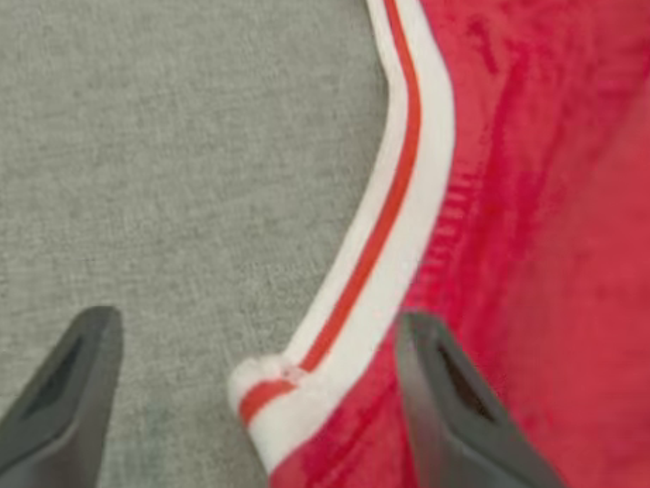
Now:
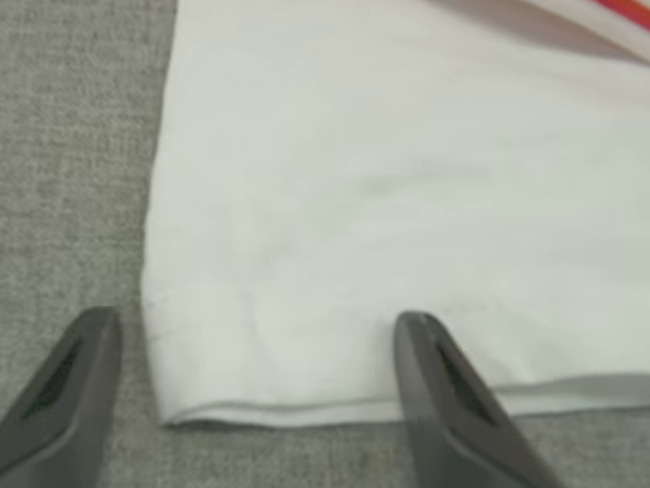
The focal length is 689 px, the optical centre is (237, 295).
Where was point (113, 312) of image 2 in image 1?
moved
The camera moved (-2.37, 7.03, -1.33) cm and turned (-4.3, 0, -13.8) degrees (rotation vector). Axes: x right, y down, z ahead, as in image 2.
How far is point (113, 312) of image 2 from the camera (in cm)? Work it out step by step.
Match in image 1: it moved, so can't triangulate
Depth by eye: about 9.7 cm
